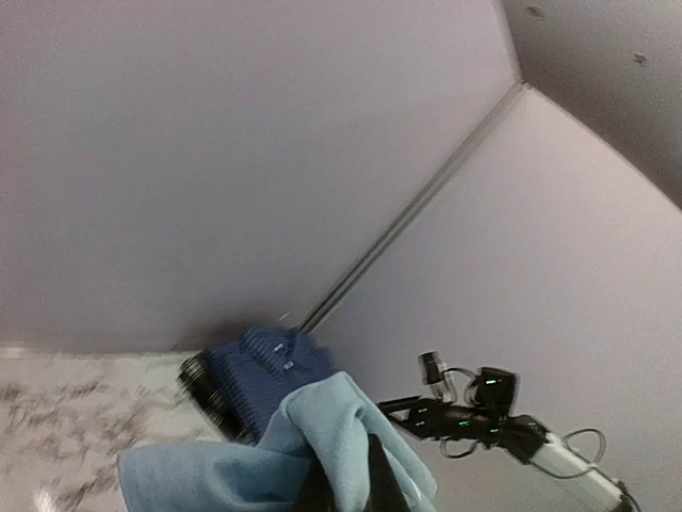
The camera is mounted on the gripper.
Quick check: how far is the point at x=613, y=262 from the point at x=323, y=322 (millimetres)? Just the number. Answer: 755
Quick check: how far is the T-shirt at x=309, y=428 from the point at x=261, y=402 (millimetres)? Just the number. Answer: 589
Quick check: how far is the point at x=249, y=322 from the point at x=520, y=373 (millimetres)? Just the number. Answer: 634
